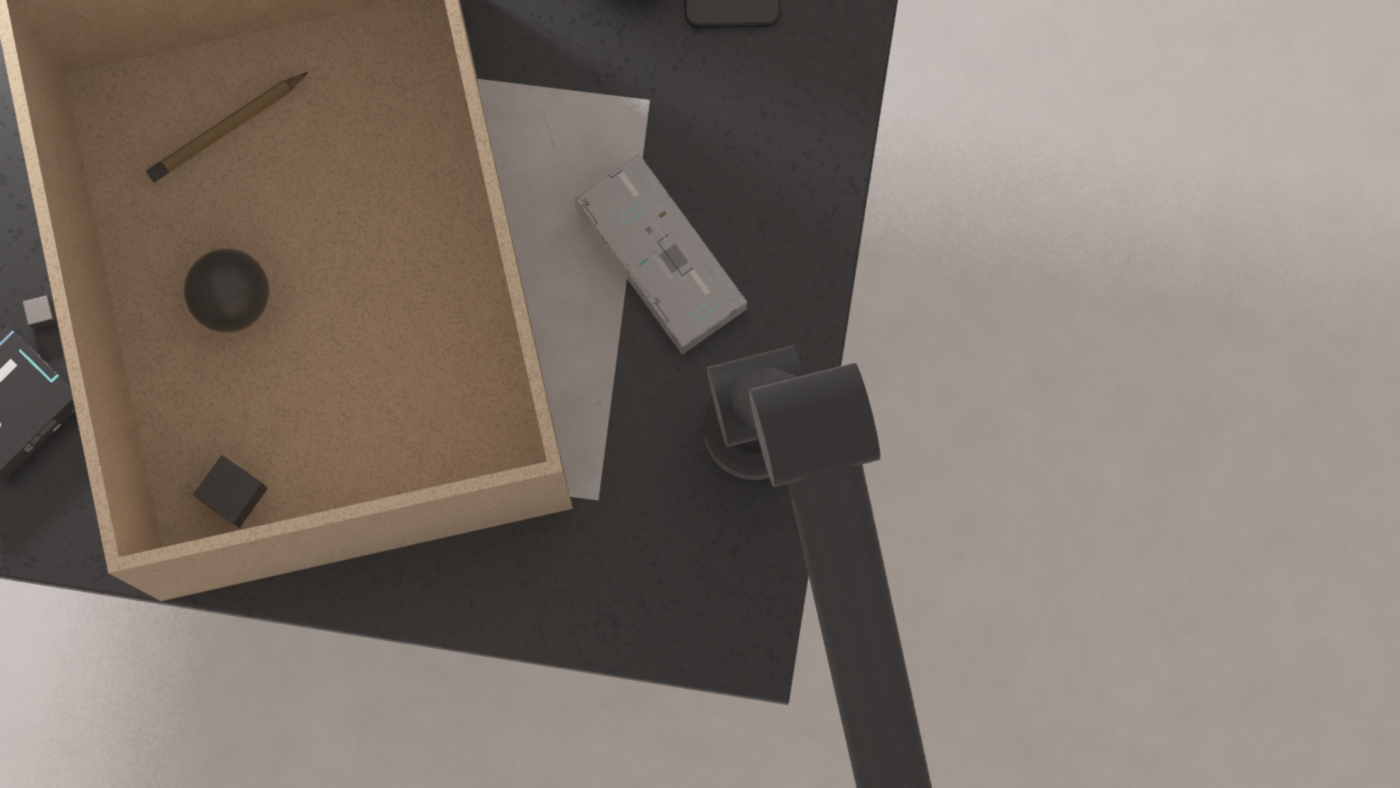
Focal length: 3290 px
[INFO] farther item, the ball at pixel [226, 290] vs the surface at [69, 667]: the surface at [69, 667]
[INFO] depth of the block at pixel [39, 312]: 2.35 m
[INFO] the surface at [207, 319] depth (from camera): 2.32 m
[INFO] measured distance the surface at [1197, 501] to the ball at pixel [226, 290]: 1.16 m
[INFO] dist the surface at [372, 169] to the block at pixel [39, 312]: 0.26 m
